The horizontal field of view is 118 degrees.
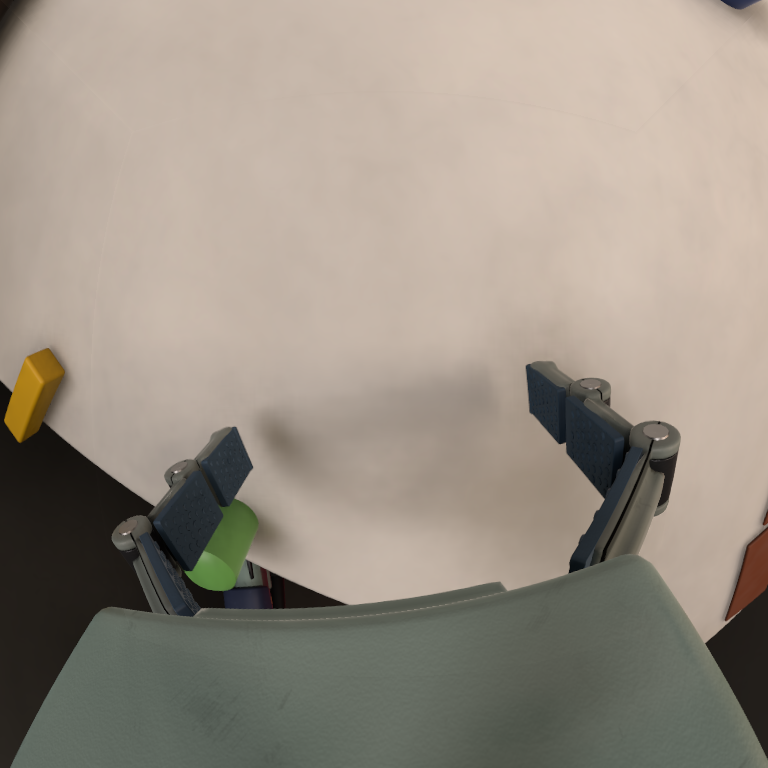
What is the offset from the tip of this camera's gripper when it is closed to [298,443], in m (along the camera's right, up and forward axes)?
(-0.047, -0.017, 0.035)

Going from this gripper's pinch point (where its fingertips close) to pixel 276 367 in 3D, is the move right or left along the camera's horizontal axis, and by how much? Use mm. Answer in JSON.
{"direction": "left", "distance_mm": 55}

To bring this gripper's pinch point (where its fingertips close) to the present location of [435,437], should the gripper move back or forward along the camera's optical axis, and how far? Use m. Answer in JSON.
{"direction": "forward", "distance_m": 0.033}

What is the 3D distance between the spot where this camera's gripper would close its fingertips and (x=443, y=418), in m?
0.04

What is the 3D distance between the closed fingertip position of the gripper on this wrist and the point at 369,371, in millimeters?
31

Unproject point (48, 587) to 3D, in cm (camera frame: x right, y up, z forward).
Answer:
(-83.5, -50.7, 55.8)

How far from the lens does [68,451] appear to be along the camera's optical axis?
3.014 ft

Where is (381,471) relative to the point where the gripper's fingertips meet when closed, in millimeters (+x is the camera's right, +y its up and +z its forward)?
(0, -33, 41)

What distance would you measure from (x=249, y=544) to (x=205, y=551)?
3.7 cm

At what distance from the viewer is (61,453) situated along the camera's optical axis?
891mm

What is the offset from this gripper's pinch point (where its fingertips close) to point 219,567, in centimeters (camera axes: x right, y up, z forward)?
(-8.8, -8.4, 0.4)

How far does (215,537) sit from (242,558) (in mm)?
22

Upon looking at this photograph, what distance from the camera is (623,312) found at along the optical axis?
0.18 metres

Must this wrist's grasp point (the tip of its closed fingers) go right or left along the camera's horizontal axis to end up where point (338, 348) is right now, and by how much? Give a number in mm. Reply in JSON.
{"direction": "left", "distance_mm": 21}

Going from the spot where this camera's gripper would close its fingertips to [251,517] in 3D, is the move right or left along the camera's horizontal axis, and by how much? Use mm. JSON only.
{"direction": "left", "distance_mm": 83}

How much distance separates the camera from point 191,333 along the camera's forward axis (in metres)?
0.18

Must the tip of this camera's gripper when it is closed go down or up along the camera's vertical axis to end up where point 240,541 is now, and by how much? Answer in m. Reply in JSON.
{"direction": "down", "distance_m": 0.077}

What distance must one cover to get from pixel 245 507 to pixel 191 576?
58 mm

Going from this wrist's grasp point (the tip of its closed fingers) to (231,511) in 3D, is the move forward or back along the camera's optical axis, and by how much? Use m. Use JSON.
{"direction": "forward", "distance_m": 0.039}

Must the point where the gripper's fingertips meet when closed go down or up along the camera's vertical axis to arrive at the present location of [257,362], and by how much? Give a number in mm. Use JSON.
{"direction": "up", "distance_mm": 28}
